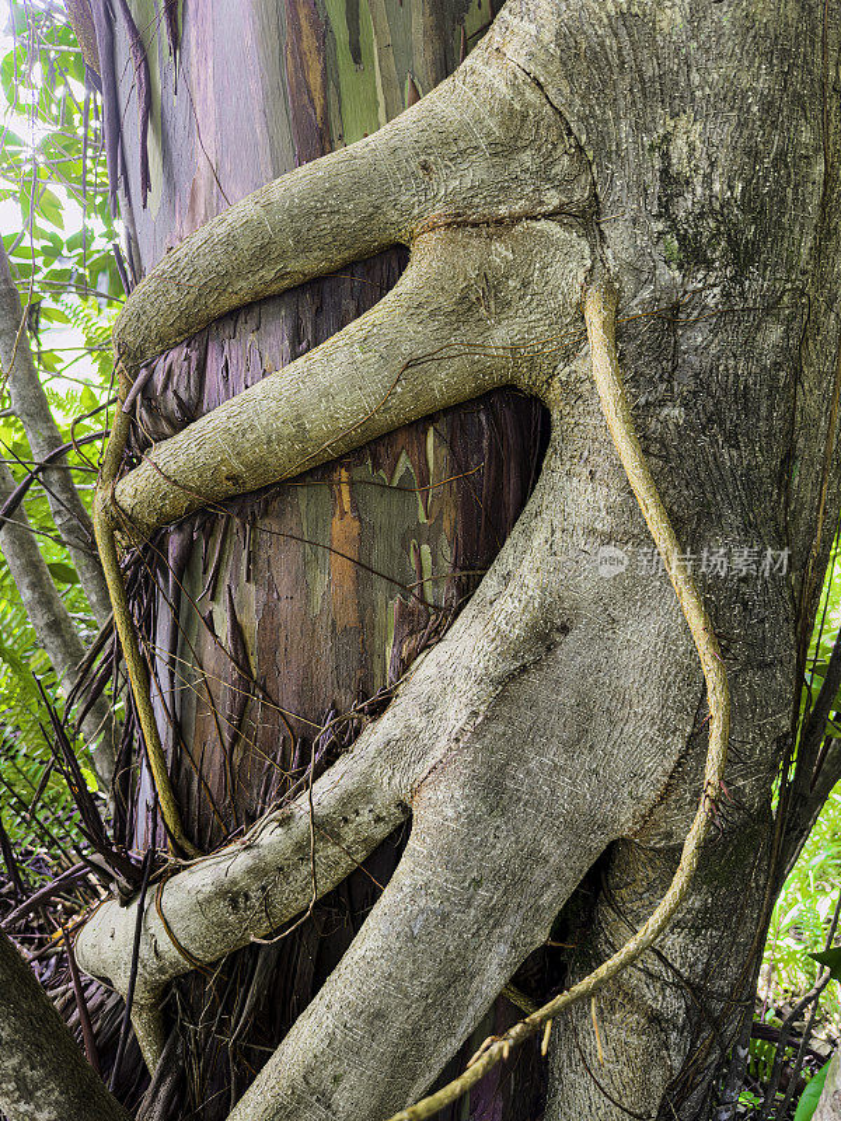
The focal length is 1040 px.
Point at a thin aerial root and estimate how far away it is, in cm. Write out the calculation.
Pixel: (128, 627)
Edges: (124, 374), (187, 854)
Apparent size = sqrt((187 - 124)^2 + (854 - 374)^2) = 484 px
Physical size ≈ 65.0 cm
Distance from the camera = focal length * physical size / apparent size = 1040 * 65.0 / 484 = 139.7 cm
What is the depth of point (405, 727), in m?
1.316
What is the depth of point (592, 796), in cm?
130.6
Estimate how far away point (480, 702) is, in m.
1.290
